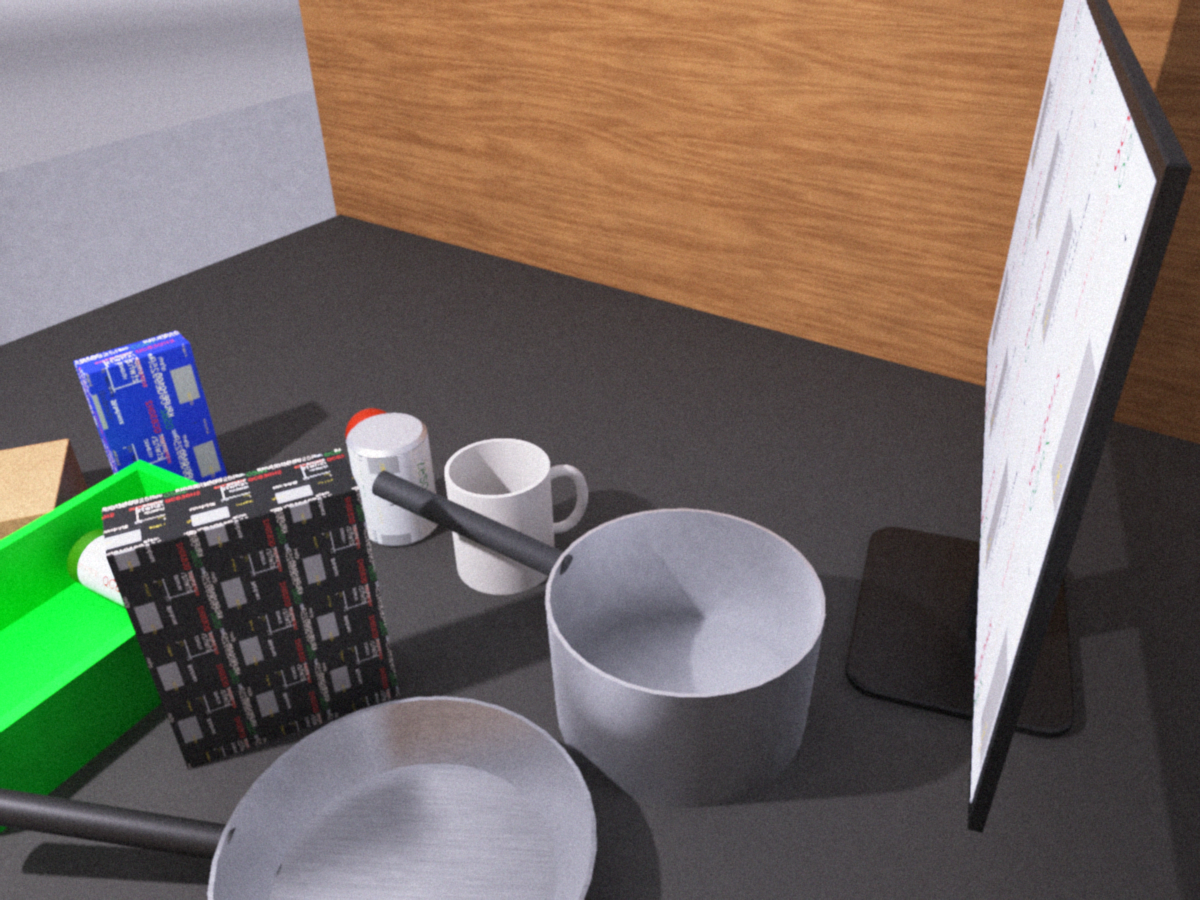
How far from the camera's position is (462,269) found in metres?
1.501

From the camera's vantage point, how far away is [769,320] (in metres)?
1.300

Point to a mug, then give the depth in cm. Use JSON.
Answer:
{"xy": [513, 510], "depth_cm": 82.3}

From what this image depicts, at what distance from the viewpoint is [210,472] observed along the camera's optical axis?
998 millimetres

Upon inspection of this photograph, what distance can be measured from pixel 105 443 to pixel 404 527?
304mm

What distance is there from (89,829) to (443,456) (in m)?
0.528

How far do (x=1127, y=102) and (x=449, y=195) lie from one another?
1236mm

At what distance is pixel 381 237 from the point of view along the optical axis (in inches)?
63.91

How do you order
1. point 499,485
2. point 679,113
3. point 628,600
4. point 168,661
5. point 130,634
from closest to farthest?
point 168,661 < point 130,634 < point 628,600 < point 499,485 < point 679,113

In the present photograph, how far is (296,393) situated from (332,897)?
0.695 meters

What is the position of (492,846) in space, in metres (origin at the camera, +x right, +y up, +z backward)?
(-0.073, -0.267, -0.653)

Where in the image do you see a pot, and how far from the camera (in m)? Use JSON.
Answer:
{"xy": [667, 636], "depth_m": 0.816}

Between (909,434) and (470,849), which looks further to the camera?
(909,434)

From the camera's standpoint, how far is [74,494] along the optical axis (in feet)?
3.158

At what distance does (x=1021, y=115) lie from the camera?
1004mm

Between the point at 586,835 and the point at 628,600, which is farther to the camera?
the point at 628,600

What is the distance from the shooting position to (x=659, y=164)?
1287 millimetres

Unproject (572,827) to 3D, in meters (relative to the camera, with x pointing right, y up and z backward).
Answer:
(-0.018, -0.249, -0.639)

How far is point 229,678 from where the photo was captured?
2.269 feet
